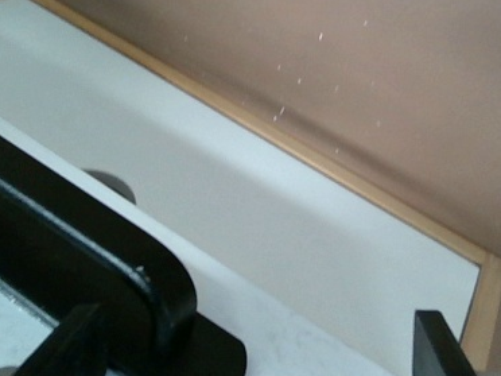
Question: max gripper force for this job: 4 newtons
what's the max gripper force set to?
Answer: 4 newtons

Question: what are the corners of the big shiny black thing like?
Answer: rounded

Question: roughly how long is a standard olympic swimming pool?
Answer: 50 metres

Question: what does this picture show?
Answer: a close, tilted view of a shiny black object with rounded corners by a pale surface, with a wood-coloured strip and a brownish area with small white flecks beyond it.

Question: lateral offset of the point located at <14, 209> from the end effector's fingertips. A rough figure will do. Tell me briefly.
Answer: Just about 7 cm to the left.

